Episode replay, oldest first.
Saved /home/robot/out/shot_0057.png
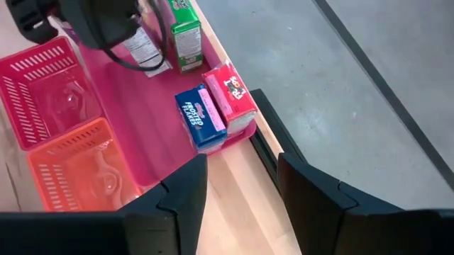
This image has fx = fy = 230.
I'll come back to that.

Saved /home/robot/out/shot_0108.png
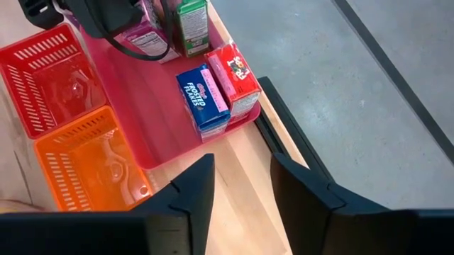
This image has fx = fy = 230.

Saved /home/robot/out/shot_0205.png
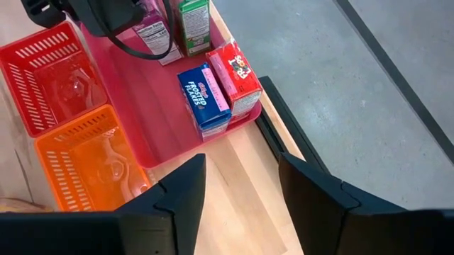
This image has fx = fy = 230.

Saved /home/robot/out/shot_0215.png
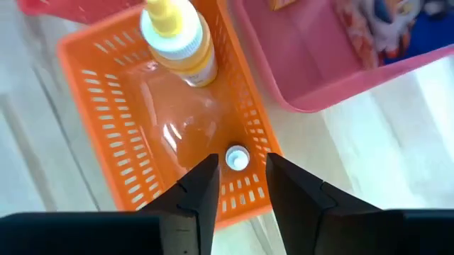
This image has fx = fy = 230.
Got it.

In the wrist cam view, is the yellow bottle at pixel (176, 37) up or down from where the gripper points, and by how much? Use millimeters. 57 millimeters up.
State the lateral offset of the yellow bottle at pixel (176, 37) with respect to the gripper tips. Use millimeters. 34 millimeters left.
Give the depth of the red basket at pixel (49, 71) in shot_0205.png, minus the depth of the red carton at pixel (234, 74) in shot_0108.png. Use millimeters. 123 millimeters.
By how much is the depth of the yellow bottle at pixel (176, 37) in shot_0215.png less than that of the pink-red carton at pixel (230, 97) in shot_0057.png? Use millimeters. 165 millimeters.
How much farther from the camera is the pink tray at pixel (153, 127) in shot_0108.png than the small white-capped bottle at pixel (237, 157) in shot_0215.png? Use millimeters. 218 millimeters.
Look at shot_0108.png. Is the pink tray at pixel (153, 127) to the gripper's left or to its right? Left.
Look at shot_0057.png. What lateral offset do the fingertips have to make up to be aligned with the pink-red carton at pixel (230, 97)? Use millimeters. 6 millimeters left.
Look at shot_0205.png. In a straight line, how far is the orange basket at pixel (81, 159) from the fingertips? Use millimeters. 345 millimeters.
